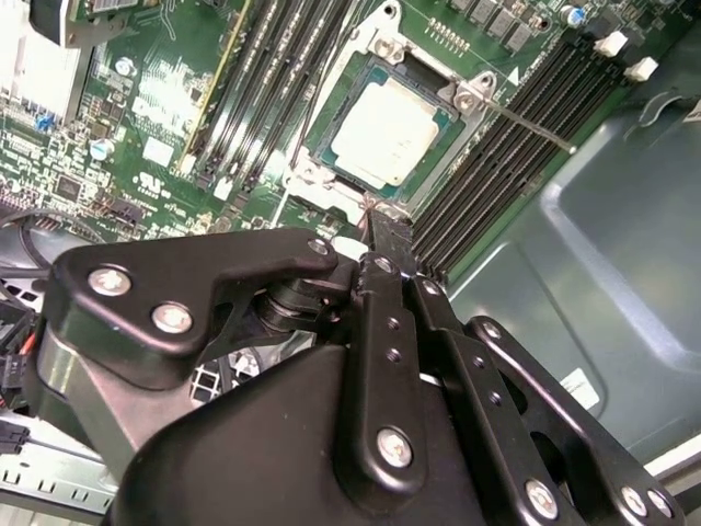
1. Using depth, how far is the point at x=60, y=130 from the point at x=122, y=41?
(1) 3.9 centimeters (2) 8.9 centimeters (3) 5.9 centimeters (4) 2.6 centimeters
3
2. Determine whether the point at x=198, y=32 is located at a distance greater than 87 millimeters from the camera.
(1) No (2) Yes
2
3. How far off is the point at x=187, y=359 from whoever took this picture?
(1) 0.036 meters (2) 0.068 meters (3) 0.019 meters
2
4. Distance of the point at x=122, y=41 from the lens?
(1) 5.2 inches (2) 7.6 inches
2
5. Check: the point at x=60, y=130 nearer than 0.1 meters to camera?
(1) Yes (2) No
2
